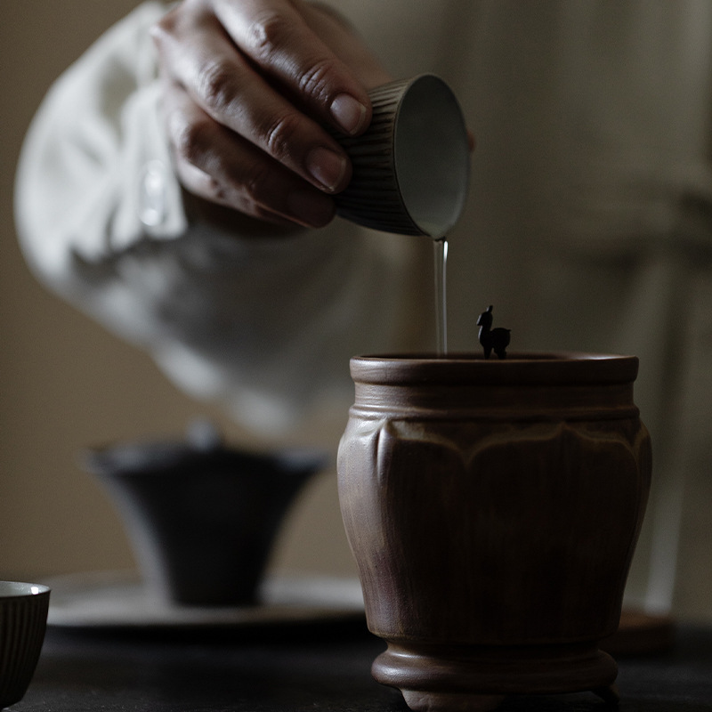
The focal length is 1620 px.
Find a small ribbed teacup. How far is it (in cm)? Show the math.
Location: (409, 161)
Opposite edges: (393, 232), (429, 74)
Span in the image = sqrt((429 - 393)^2 + (232 - 74)^2) = 162 px
Real span ≈ 6.1 cm
Depth = focal length * real span / span in the image = 1620 * 6.1 / 162 = 61.0 cm
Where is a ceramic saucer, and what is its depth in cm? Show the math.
Location: (154, 611)
Opposite edges: (50, 603), (362, 601)
Span in the image = sqrt((362 - 50)^2 + (603 - 601)^2) = 312 px
Real span ≈ 14.4 cm
Depth = focal length * real span / span in the image = 1620 * 14.4 / 312 = 74.8 cm
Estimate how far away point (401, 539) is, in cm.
53.2
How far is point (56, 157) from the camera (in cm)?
96.9
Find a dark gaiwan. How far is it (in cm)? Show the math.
Location: (203, 511)
Opposite edges: (87, 468), (279, 523)
Span in the image = sqrt((279 - 87)^2 + (523 - 468)^2) = 200 px
Real span ≈ 9.2 cm
Depth = focal length * real span / span in the image = 1620 * 9.2 / 200 = 74.5 cm
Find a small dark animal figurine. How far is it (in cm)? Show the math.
Location: (492, 335)
Opposite edges: (482, 311), (501, 358)
Span in the image = sqrt((501 - 482)^2 + (358 - 311)^2) = 51 px
Real span ≈ 1.7 cm
Depth = focal length * real span / span in the image = 1620 * 1.7 / 51 = 54.0 cm
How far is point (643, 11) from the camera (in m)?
0.95
